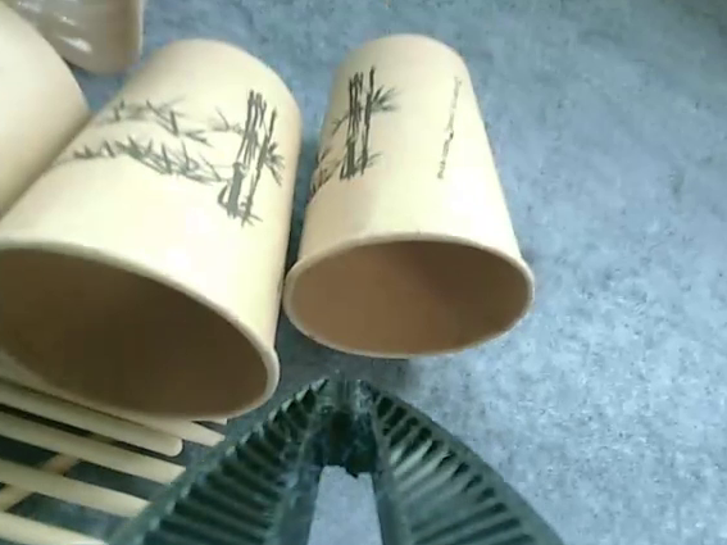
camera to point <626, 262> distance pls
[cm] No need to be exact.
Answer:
The camera is 26cm from point <626, 262>.
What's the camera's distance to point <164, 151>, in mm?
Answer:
It's 135mm away.
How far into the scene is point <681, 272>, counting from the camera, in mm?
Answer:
Its depth is about 270mm.
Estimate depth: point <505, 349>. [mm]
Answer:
Estimated at 221mm.
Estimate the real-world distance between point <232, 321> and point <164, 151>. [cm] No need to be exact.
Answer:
Roughly 4cm.
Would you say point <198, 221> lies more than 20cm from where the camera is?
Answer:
nope
